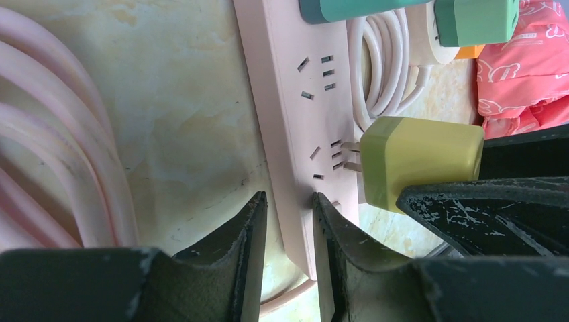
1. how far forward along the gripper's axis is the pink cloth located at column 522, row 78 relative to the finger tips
I'd say 0.234 meters.
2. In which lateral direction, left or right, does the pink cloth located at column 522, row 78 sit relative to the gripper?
Right, no doubt.
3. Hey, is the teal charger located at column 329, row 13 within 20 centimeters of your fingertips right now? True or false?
True.
